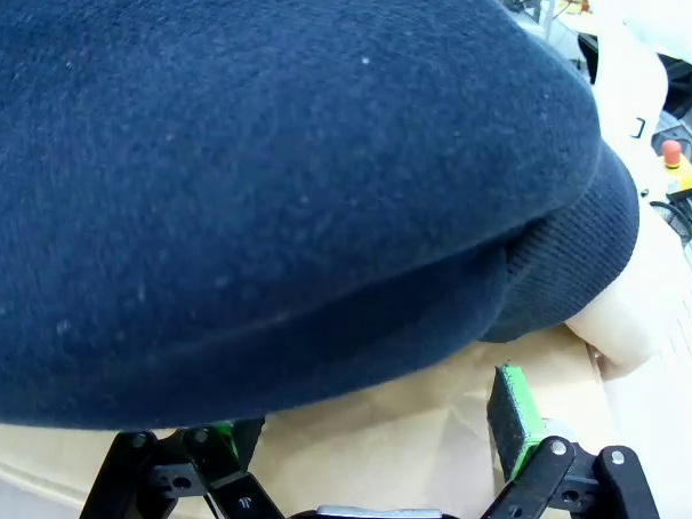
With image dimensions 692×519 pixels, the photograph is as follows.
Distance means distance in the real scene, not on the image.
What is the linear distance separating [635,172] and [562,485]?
59.4 centimetres

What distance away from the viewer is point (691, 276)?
0.488 meters

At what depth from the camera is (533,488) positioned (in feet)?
0.267

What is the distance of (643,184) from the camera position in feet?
1.726

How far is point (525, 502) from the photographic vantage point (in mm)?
77

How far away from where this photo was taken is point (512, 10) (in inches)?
55.12

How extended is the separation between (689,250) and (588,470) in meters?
0.672

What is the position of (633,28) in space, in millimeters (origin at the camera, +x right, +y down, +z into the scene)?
(369, -302, 381)

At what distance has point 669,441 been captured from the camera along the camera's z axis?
8.39 inches

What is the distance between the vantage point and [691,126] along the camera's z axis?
143.3 cm

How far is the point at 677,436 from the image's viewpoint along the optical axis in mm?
215

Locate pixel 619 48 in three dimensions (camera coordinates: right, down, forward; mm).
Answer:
(359, -281, 411)

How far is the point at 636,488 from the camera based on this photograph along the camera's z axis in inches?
2.96

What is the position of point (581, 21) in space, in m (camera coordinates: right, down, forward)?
(0.923, -0.945, 1.252)
